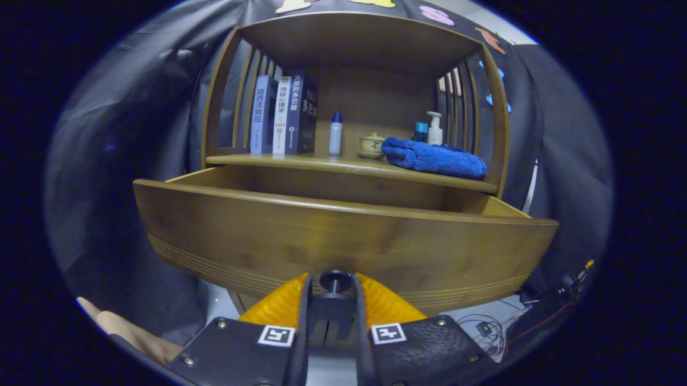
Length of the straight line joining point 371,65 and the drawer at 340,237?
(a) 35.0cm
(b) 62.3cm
b
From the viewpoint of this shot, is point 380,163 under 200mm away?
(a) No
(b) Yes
a
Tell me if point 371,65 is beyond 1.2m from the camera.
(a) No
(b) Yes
a
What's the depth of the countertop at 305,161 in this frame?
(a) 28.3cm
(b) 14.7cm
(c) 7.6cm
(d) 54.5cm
a
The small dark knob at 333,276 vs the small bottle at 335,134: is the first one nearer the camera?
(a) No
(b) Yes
b
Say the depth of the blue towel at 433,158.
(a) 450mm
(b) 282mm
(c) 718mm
b
